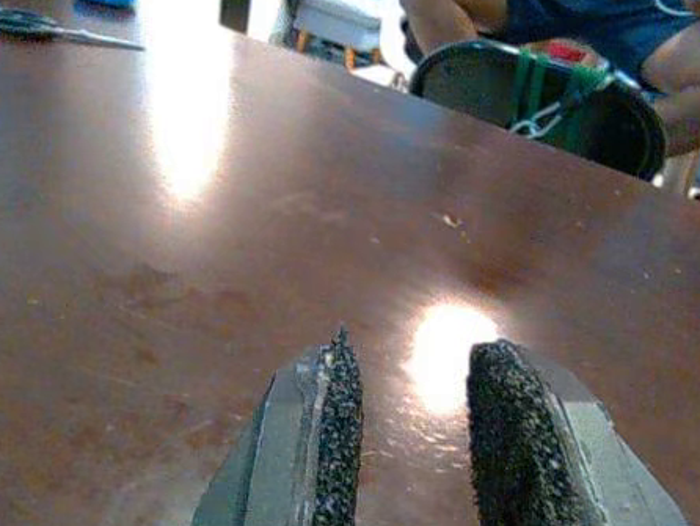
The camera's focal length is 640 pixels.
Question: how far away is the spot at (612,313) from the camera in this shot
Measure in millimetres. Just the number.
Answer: 373

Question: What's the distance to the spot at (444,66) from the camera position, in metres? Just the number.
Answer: 1.045

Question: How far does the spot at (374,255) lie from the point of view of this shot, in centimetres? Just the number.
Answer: 37.0

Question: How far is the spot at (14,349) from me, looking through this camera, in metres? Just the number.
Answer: 0.236

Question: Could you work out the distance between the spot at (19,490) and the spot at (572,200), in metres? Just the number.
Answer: 0.464

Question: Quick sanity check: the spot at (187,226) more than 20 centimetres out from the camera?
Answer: yes

